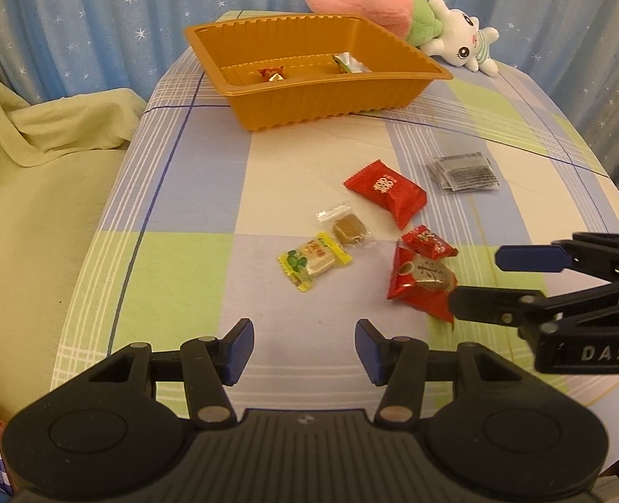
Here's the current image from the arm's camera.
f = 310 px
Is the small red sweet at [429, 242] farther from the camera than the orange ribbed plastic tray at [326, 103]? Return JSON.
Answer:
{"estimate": false}
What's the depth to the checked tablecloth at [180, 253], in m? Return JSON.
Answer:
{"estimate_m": 0.220}
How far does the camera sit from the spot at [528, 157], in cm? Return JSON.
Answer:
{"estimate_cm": 35.5}
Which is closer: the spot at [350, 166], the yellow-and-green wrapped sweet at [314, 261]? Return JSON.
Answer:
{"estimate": "yellow-and-green wrapped sweet at [314, 261]"}
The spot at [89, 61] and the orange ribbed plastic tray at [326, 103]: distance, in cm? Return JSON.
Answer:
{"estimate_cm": 88.9}
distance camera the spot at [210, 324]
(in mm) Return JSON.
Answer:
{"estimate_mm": 196}
